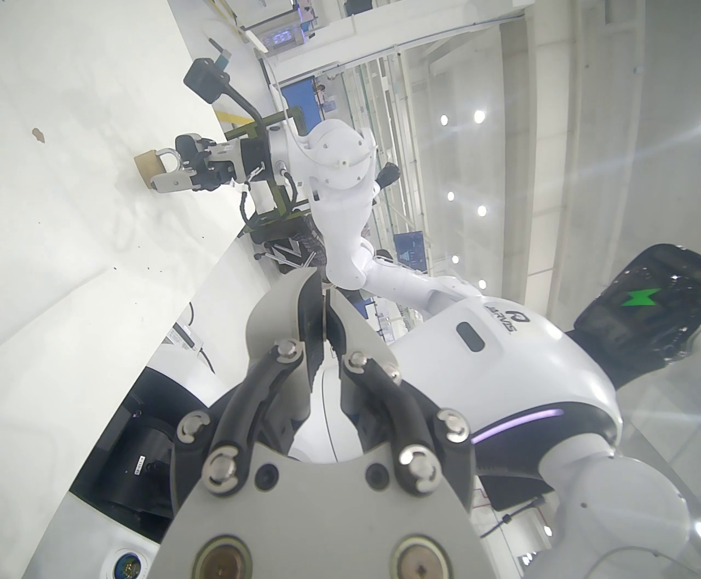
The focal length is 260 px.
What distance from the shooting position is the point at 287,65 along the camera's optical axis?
3.879 metres

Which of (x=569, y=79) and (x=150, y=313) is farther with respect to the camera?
(x=569, y=79)

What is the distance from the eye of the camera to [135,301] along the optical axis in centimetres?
29.6

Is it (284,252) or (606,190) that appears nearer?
(284,252)

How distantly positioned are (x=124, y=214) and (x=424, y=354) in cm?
48.2

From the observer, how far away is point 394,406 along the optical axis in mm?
75

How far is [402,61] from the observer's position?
4.039m

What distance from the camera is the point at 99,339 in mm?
242

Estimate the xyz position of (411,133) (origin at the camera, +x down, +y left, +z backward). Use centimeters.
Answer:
(-285.4, -143.2, -460.9)

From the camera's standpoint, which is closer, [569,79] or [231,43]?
[569,79]

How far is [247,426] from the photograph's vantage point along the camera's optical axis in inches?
2.72

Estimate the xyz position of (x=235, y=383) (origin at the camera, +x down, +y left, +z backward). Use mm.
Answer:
(536, 567, -1531)

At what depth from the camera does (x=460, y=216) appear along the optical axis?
15.894 ft

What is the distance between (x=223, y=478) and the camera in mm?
56

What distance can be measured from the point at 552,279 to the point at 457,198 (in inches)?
82.39

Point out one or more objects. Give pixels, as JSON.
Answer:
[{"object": "thin key", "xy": [326, 314]}]

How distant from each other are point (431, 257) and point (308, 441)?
5.532 meters

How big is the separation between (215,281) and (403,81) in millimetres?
4785
